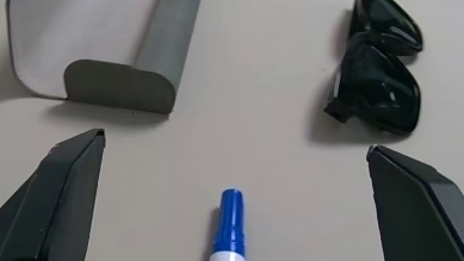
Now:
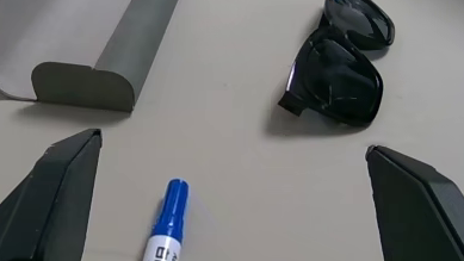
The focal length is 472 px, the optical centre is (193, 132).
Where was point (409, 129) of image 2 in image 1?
[450, 138]
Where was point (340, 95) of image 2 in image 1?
[382, 103]
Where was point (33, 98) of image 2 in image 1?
[63, 96]
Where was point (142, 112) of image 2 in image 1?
[181, 115]
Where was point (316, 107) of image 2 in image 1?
[361, 114]
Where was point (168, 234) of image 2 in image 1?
[232, 249]
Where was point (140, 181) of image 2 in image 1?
[188, 190]
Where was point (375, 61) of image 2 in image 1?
[409, 67]
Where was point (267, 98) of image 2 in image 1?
[307, 102]
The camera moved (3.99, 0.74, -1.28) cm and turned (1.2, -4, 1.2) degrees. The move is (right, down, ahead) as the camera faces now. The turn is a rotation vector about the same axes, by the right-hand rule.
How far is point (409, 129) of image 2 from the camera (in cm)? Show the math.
Match in image 1: (450, 138)
Lens distortion: small
Without the rotation = (450, 138) rotated by (-1.2, 4, -1.2) degrees = (495, 142)
Disparity in x = 495 − 409 = 86 px
Pixels from centre = 495 − 193 = 302 px
Depth = (focal length × move right − pixels from centre × move ahead) ÷ disparity = (472 × 3.99 − 302 × (-1.28)) ÷ 86 = (1883.28 − (-386.56)) ÷ 86 = 2269.84 ÷ 86 = 26.4 cm
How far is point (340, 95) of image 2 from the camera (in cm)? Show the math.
Match in image 1: (382, 103)
Lens distortion: small
Without the rotation = (382, 103) rotated by (-1.2, 4, -1.2) degrees = (421, 108)
Disparity in x = 421 − 340 = 81 px
Pixels from centre = 421 − 193 = 228 px
Depth = (focal length × move right − pixels from centre × move ahead) ÷ disparity = (472 × 3.99 − 228 × (-1.28)) ÷ 81 = (1883.28 − (-291.84)) ÷ 81 = 2175.12 ÷ 81 = 26.9 cm
